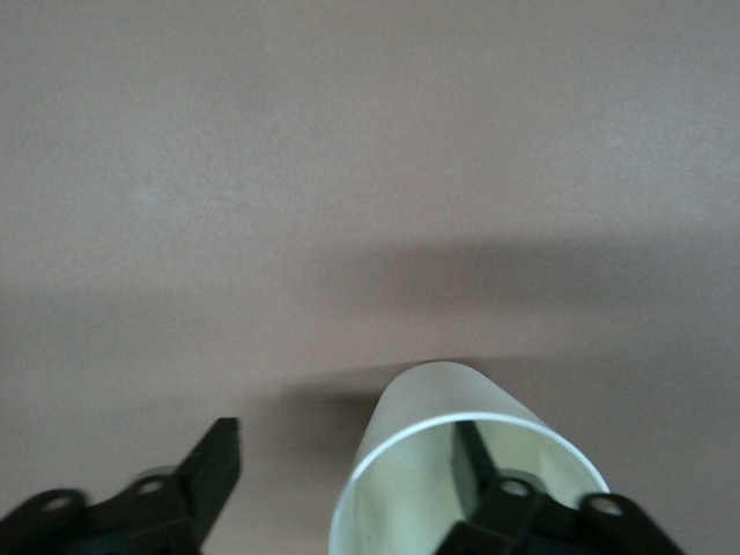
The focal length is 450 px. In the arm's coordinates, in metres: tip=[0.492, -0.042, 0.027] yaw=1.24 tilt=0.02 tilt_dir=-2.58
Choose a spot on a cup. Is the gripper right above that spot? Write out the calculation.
Cup: at (397, 508)
Going straight down, the gripper lands at: (345, 451)
Gap right in the picture ≈ 0.018 m
Gap up in the picture ≈ -0.029 m
Picture right, in the arm's axes = (cos(yaw), sin(yaw)) = (cos(1.24), sin(1.24)) = (0.325, 0.946)
Picture up, in the arm's axes = (-sin(yaw), cos(yaw)) = (-0.946, 0.325)
Move = gap right × picture right + gap up × picture up = 0.018 × (0.325, 0.946) + (-0.029) × (-0.946, 0.325) = (0.033, 0.008) m
Goal = tip + move = (0.492, -0.042) + (0.033, 0.008) = (0.525, -0.034) m
Distance to move = √(0.033² + 0.008²) = 0.034 m
Lined up (within 0.02 m)? 0.034 ≥ 0.02, so no
